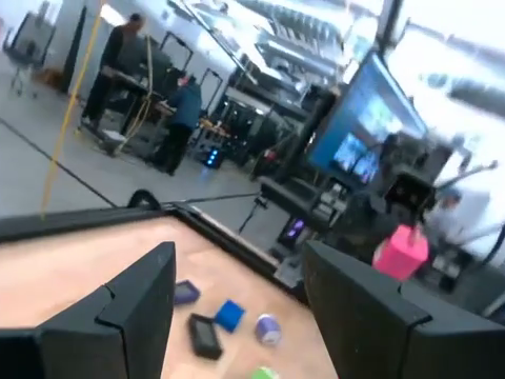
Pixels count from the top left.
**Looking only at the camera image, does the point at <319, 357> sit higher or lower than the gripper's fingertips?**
lower

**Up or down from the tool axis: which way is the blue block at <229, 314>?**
down

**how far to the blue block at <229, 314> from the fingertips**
roughly 43.4 cm

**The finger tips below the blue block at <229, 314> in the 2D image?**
no

